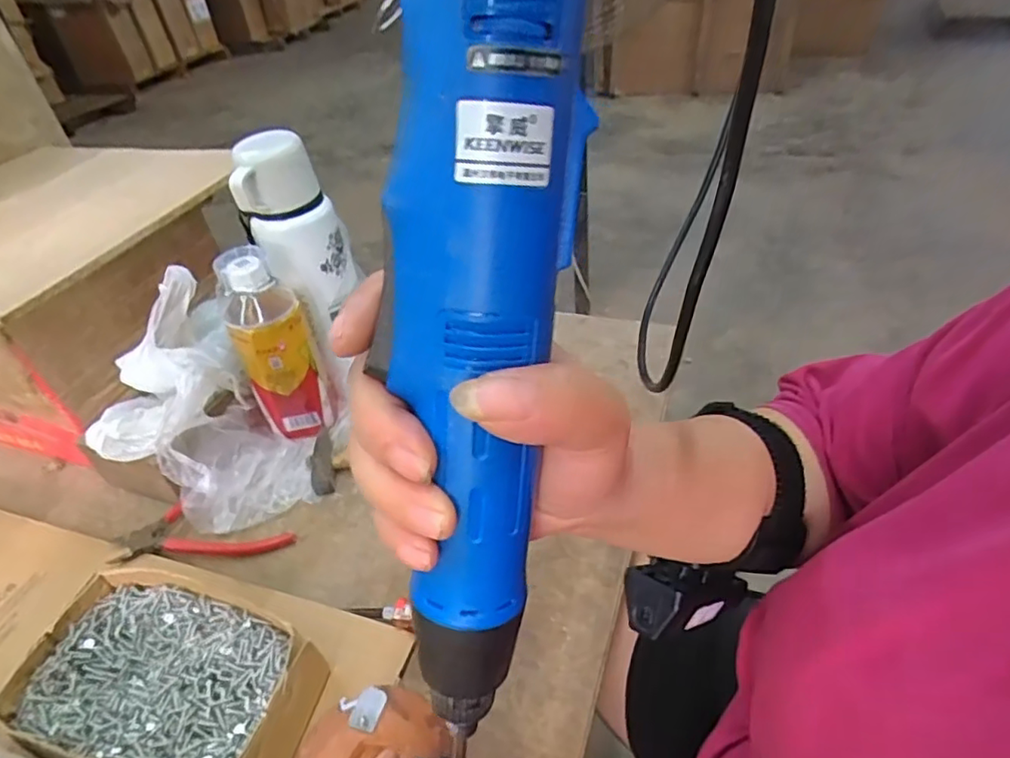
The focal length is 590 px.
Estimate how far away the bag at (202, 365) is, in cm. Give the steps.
Edge pixels: (123, 354), (314, 500)
Actual span ≈ 21.5 cm
Span in the image = √((314 - 123)² + (500 - 354)²) = 240 px
Distance from the camera = focal length × actual span / span in the image = 590 × 21.5 / 240 = 52.9 cm
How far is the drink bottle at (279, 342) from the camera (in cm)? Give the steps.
Edge pixels: (242, 246), (306, 438)
Actual span ≈ 18.8 cm
Span in the image = √((306 - 242)² + (438 - 246)²) = 202 px
Distance from the camera = focal length × actual span / span in the image = 590 × 18.8 / 202 = 54.9 cm
